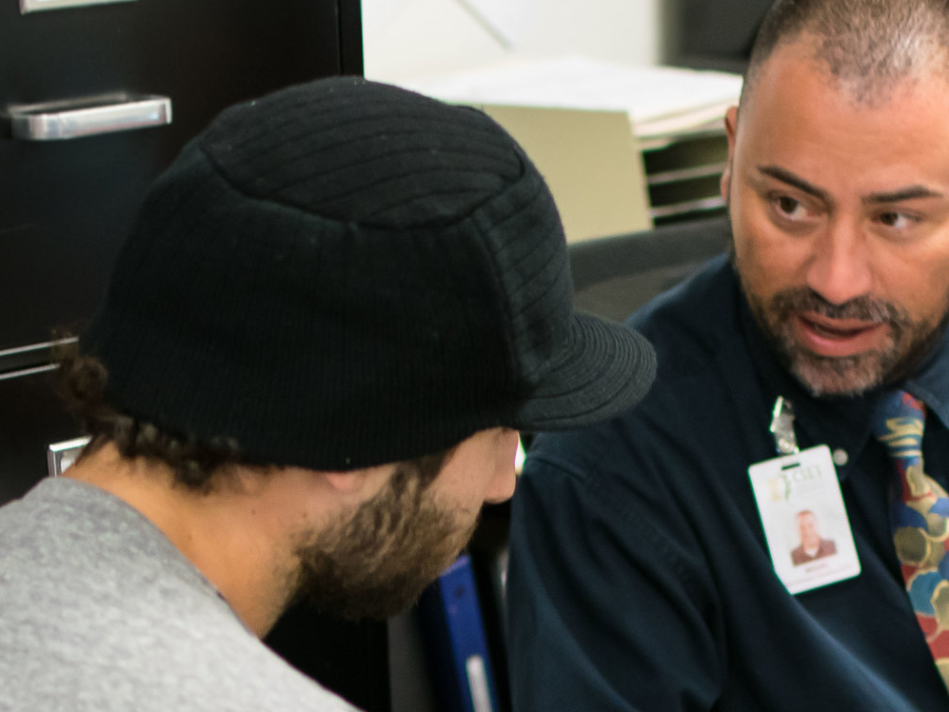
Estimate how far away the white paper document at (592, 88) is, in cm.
252.1
